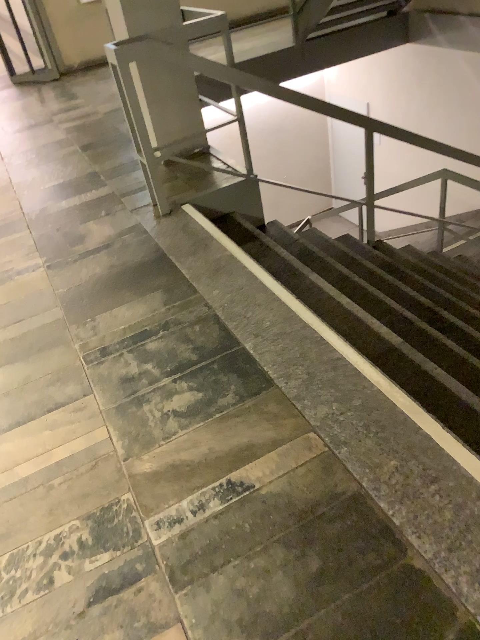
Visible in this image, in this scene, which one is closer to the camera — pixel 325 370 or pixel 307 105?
pixel 325 370

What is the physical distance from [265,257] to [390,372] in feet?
3.37

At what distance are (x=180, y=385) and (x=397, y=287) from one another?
1584mm

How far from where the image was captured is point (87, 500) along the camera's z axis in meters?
1.60

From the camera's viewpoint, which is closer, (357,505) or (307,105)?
(357,505)

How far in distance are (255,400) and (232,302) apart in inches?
23.6

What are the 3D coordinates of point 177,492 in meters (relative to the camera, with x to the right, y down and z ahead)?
(-0.18, 0.53, 1.57)

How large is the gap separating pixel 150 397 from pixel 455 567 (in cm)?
110

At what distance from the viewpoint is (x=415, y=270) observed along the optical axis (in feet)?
11.7

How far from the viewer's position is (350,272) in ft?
9.77

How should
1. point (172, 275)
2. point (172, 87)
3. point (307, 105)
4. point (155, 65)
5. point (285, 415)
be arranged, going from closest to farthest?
point (285, 415) < point (172, 275) < point (155, 65) < point (307, 105) < point (172, 87)

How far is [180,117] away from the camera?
11.8ft

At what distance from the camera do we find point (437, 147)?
3852mm

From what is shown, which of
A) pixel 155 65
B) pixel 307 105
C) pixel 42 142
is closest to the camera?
pixel 155 65

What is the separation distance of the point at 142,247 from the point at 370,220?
175 centimetres

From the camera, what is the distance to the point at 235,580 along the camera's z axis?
1336 mm

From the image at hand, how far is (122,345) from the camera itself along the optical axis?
219 cm

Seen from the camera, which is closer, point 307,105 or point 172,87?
point 307,105

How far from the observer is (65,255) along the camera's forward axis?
2.92 metres

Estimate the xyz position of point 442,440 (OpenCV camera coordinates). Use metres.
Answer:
(0.60, 0.37, 1.57)

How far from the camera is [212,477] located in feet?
5.23

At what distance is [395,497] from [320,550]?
254 millimetres

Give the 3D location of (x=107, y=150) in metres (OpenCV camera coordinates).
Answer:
(-1.07, -1.33, 4.33)
